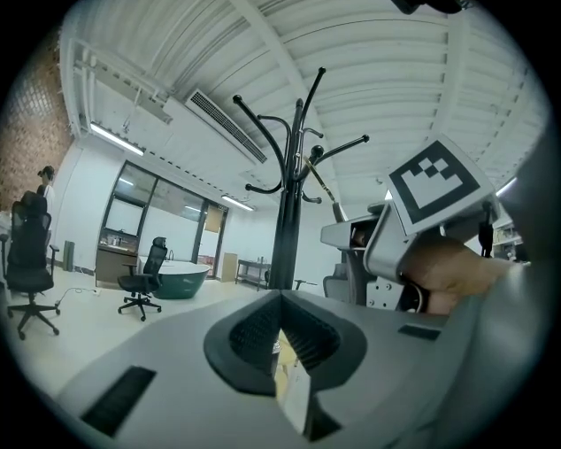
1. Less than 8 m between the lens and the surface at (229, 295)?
yes
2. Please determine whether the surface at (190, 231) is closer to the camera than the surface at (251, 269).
yes
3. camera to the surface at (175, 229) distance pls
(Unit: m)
4.7 m
